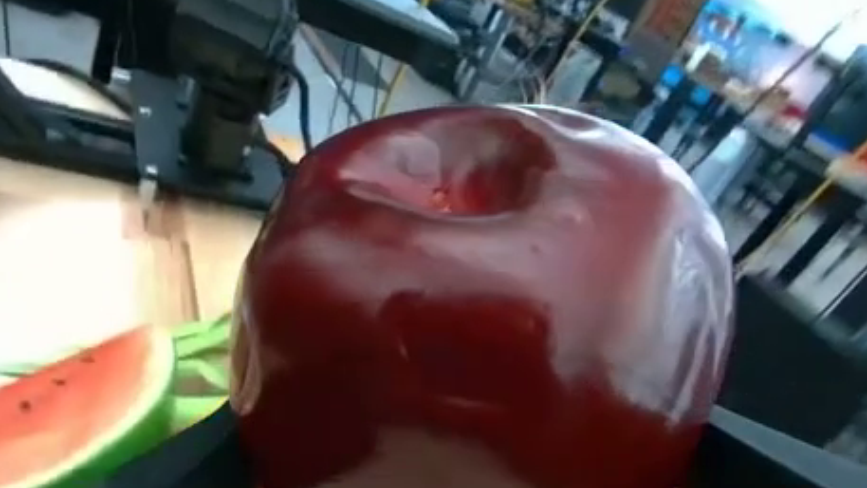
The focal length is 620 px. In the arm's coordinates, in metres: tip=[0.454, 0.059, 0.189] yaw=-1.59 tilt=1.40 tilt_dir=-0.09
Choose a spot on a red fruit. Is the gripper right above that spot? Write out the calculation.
Red fruit: pixel (486, 293)
Going straight down, the gripper lands at: (477, 418)
Gap right in the image ≈ -0.018 m
Gap up in the image ≈ -0.022 m (as if seen from straight overhead; perspective puts the point's pixel above the landing spot)
Image right, in the arm's axes = (cos(yaw), sin(yaw)) = (cos(-1.59), sin(-1.59)) = (-0.019, -1.000)
Image up, in the arm's axes = (-sin(yaw), cos(yaw)) = (1.000, -0.019)
Move = gap right × image right + gap up × image up = -0.018 × (-0.019, -1.000) + (-0.022) × (1.000, -0.019) = (-0.022, 0.018) m
Goal = tip + move = (0.454, 0.059) + (-0.022, 0.018) = (0.432, 0.077) m
Distance to move = √((-0.022)² + 0.018²) = 0.028 m
Lined up (within 0.02 m)? 0.028 ≥ 0.02, so no
